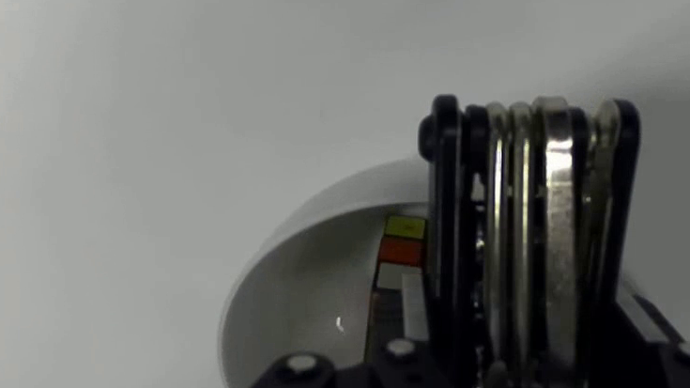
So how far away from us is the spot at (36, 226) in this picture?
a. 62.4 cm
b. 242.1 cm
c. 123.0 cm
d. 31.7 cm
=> d.
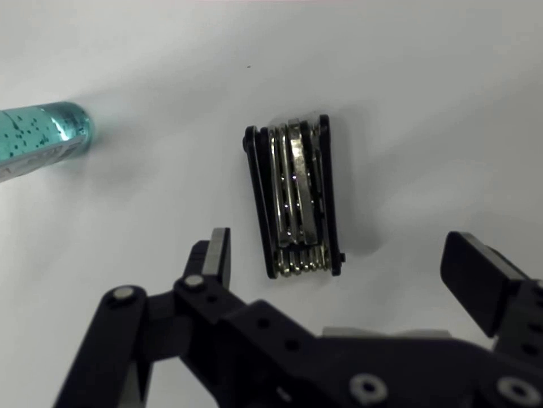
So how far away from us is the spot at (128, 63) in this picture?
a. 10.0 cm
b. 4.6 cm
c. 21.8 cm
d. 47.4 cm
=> c.
